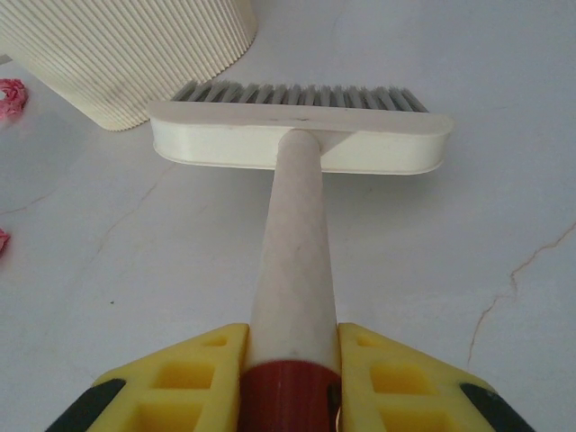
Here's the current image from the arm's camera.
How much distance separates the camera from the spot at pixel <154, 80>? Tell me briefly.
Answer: Estimated at 0.311 metres.
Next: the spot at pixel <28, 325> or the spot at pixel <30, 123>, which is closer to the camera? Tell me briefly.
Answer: The spot at pixel <28, 325> sits closer.
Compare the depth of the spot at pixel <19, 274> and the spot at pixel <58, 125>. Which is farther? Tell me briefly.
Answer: It would be the spot at pixel <58, 125>.
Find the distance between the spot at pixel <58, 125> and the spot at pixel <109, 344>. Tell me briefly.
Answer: Best guess: 0.279 metres.
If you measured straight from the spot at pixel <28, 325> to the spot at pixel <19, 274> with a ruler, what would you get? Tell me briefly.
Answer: Straight line: 0.054 metres.
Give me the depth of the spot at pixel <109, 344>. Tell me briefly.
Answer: Estimated at 0.239 metres.
